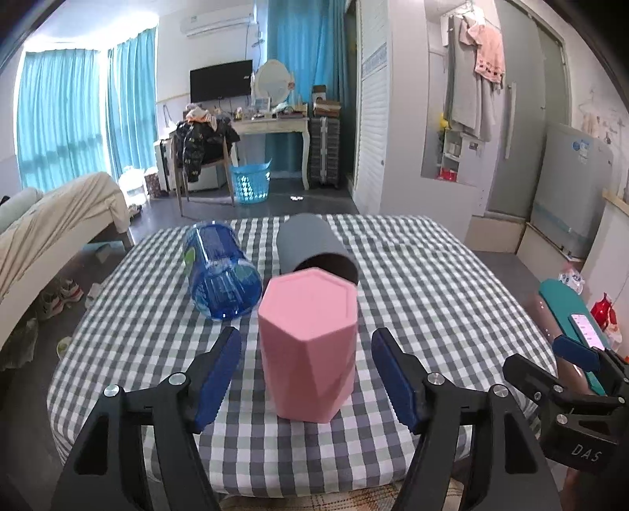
Point to a pink hexagonal cup. Format: JSON
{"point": [309, 346]}
Distance from camera: which is greater, the spot at (225, 225) or the spot at (267, 99)? Format: JSON
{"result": "spot at (267, 99)"}
If I'm looking through this camera, how far away is the checked tablecloth at (413, 283), in m? No need to be exact. Format: JSON
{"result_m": 0.28}
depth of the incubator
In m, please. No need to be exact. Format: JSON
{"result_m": null}
Camera-to-grey tube range, in m? No need to be exact. Format: JSON
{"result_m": 0.21}
Give a pixel on the blue plastic bottle, and its distance along the optical axis in m. Format: JSON
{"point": [220, 271], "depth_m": 0.20}
